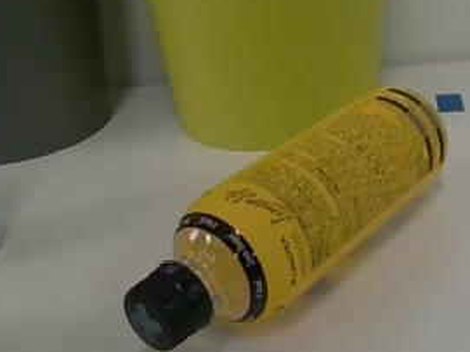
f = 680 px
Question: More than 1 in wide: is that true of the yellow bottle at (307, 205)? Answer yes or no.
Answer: Yes

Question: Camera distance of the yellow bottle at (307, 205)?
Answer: The camera is 11.7 in from the yellow bottle at (307, 205).

